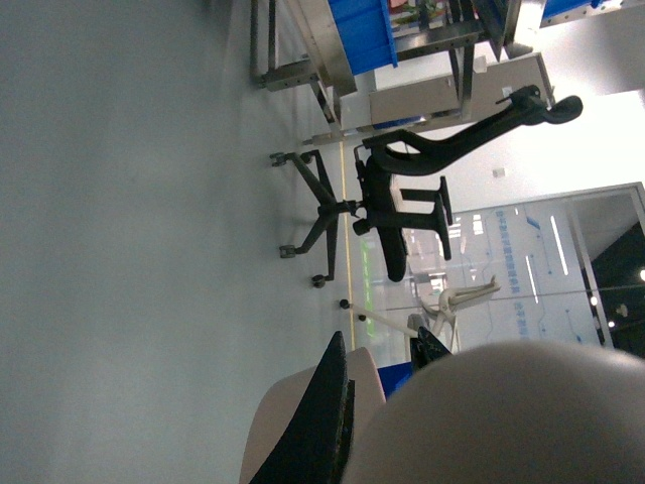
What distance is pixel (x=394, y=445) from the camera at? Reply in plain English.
The depth of pixel (x=394, y=445) is 0.07 metres.
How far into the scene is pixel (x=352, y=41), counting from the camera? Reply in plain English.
Along the camera's viewing axis, pixel (x=352, y=41) is 1.28 metres out.
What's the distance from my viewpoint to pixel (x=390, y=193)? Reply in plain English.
Along the camera's viewing axis, pixel (x=390, y=193) is 1.64 metres out.
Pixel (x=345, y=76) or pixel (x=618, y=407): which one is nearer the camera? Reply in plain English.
Pixel (x=345, y=76) and pixel (x=618, y=407) differ in depth, and the closer of them is pixel (x=618, y=407).
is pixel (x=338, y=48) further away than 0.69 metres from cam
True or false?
True.
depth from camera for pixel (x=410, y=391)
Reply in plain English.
From the lens, pixel (x=410, y=391) is about 0.08 metres away.
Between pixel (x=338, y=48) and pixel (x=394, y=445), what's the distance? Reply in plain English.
The 3D distance between pixel (x=338, y=48) and pixel (x=394, y=445) comes to 1.36 metres.
